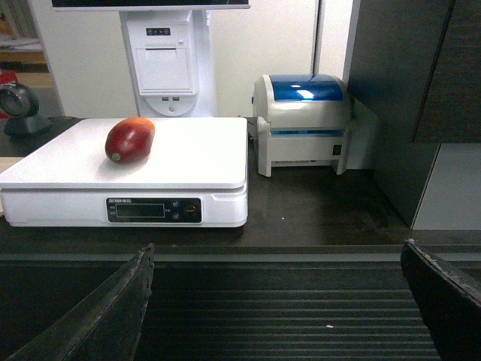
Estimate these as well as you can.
<question>How far is the scale platform from my fingertips?</question>
<answer>31 centimeters</answer>
